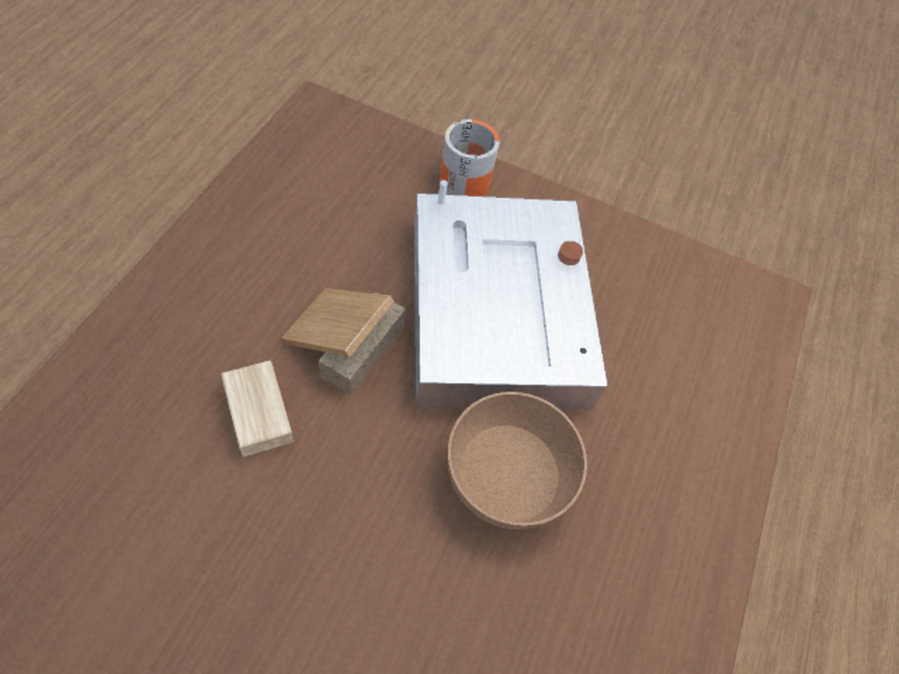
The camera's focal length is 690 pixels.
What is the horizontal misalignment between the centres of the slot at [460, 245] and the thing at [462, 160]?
116 mm
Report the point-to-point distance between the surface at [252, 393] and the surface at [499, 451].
202 mm
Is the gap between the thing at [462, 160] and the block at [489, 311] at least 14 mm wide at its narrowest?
Yes
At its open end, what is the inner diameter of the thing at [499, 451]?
102 mm
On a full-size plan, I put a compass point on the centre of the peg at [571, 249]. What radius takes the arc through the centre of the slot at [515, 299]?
73 mm
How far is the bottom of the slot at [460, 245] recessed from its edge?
10 mm
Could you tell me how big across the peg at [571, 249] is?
21 mm
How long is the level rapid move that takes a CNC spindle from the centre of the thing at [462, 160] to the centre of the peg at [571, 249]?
149 mm
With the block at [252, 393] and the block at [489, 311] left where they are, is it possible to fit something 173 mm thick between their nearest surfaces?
No
